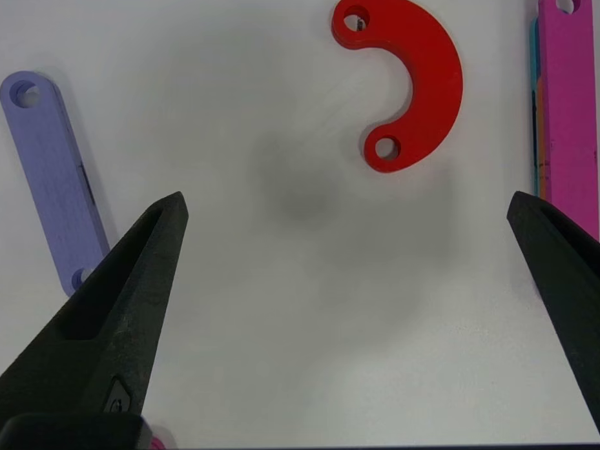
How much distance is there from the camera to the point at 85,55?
162 mm

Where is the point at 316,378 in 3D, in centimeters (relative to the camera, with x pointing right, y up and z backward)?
(0.7, -6.1, -16.6)

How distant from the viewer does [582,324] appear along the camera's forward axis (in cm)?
8.4

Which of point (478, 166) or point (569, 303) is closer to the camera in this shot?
point (569, 303)

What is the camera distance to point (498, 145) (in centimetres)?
16.5

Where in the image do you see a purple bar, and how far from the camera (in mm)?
[55, 181], 155 mm

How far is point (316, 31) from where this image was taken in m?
0.164

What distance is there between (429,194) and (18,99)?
0.525ft

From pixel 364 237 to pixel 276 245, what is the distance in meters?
0.035

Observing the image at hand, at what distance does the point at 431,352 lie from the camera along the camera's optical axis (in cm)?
16.6

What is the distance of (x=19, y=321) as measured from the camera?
0.164 m

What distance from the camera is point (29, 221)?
0.163 meters

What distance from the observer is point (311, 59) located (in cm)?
16.4

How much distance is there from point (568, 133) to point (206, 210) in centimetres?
14.3

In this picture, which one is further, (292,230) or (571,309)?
(292,230)

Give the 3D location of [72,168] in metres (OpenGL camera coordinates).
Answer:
(-0.083, 0.021, -0.156)
